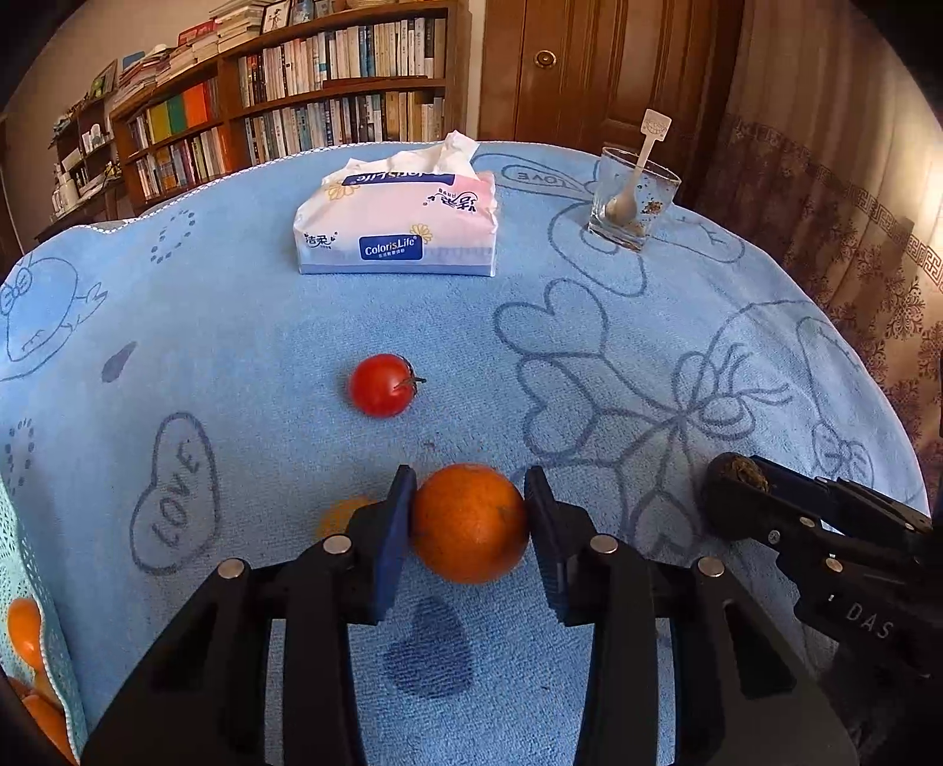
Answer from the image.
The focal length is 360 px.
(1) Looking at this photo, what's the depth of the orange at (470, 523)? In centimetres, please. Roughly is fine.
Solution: 10 centimetres.
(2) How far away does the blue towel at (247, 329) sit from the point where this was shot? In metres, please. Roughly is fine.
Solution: 0.18 metres.
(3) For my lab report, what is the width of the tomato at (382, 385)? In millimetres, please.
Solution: 29 millimetres.
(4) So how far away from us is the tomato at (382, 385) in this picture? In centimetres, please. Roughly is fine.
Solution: 14 centimetres.
